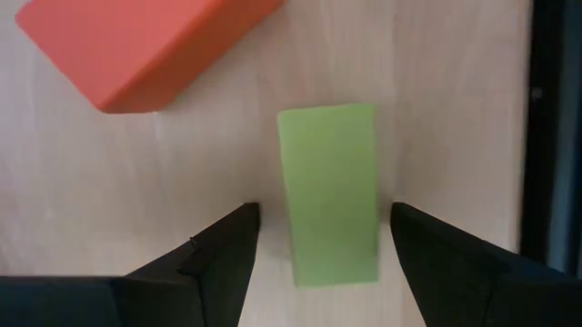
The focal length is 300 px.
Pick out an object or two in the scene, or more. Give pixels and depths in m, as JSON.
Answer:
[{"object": "red block", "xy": [137, 41], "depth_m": 0.070}]

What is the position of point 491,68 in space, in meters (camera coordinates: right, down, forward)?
(0.073, -0.036, 0.108)

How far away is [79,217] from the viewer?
106 mm

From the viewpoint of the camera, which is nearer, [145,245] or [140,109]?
[140,109]

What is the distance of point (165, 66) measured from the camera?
0.249 ft

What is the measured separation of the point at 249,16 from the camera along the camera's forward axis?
87mm

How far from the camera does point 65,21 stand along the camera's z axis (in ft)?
0.224

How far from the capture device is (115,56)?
0.070 m

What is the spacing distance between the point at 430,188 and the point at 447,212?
0.013 meters

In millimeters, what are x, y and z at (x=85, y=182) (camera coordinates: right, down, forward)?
(-75, 6, 104)

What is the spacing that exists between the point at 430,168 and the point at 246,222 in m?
0.073

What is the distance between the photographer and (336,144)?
91 millimetres

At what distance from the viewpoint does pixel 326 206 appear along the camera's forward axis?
0.312 ft

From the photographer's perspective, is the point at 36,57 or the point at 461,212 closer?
the point at 36,57

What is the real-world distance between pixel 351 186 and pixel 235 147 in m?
0.043

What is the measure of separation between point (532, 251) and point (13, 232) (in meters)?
0.201

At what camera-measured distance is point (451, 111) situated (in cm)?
11.0
